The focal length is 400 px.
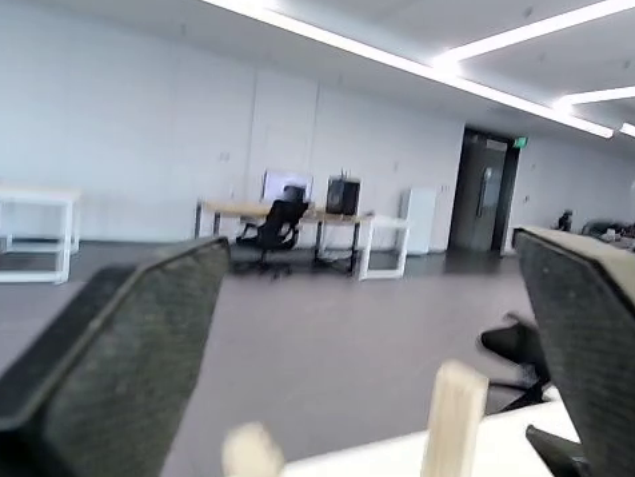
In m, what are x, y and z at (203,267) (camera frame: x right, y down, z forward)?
(-0.024, 0.006, 0.085)

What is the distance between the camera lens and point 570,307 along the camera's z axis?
0.069 m

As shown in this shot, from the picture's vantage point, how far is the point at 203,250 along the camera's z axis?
3.36 inches

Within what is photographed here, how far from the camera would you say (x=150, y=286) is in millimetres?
66

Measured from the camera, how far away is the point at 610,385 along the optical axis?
0.193 feet

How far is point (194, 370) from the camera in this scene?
0.261ft

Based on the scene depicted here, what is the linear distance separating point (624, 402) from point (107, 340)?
0.073m

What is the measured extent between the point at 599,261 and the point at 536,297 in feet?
0.061

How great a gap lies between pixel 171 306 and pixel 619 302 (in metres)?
0.071

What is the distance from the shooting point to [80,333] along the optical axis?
55 mm

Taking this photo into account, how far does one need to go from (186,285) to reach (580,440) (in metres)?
0.074

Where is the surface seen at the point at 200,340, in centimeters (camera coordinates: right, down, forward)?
(-2.3, 2.0, 8.3)

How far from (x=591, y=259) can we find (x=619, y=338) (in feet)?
0.044

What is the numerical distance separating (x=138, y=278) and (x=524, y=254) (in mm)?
76

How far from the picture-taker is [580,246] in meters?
0.071

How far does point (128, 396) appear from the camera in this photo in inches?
2.38

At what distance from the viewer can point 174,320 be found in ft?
0.238

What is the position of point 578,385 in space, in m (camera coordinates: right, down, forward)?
(0.044, 0.024, 0.066)
